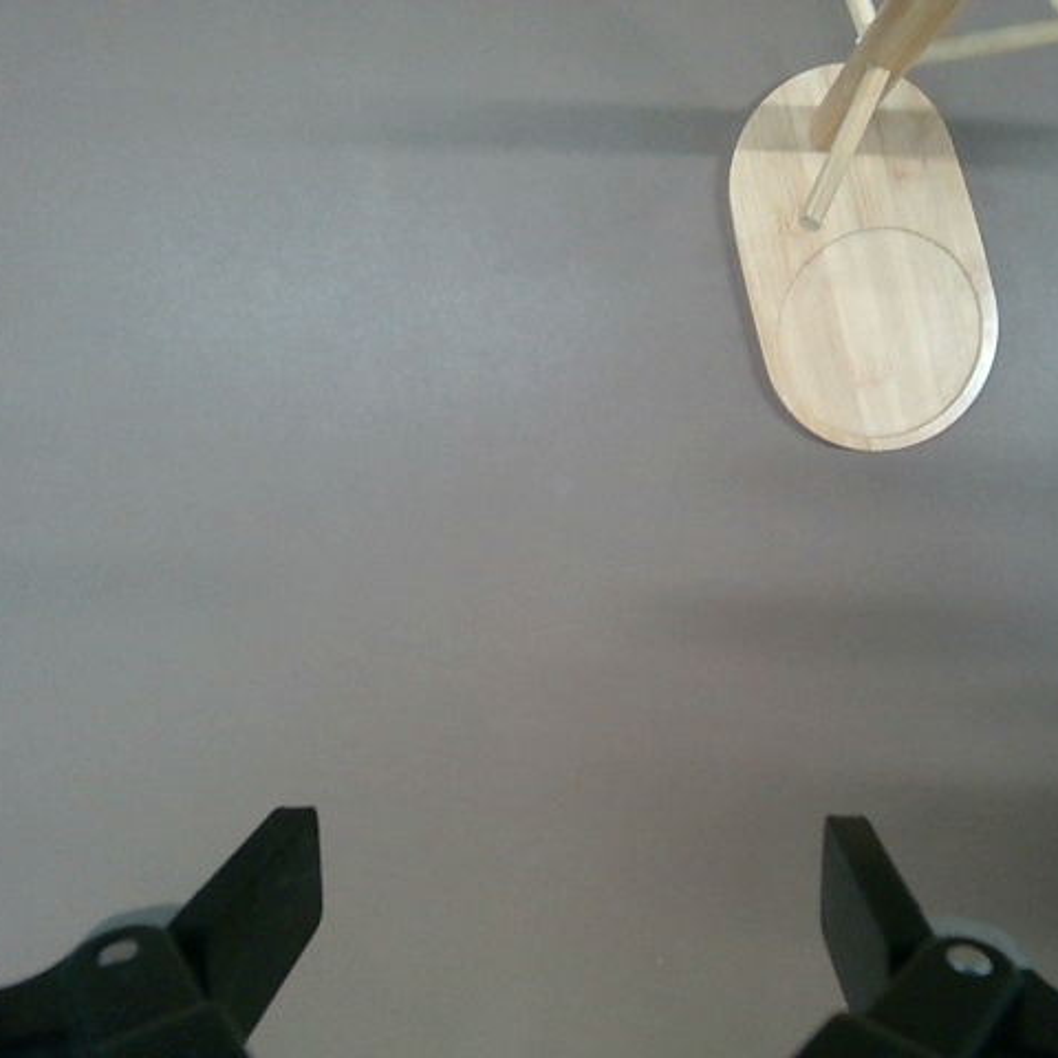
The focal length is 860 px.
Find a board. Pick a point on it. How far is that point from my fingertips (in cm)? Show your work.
Where the fingertips would meet: at (572, 861), depth ≈ 16.4 cm
Board: at (871, 303), depth ≈ 49.8 cm
Forward = object depth - fingertip depth = 49.8 - 16.4 = 33.4 cm
Right of the fingertips ≈ 15.4 cm
Down from the fingertips ≈ -20.0 cm
Straight-line distance = √(forward² + right² + down²) = √(33.4² + 15.4² + (-20.0)²) = 41.9 cm
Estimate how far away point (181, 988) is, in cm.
9.6
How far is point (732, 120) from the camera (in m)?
0.492
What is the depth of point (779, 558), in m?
0.537
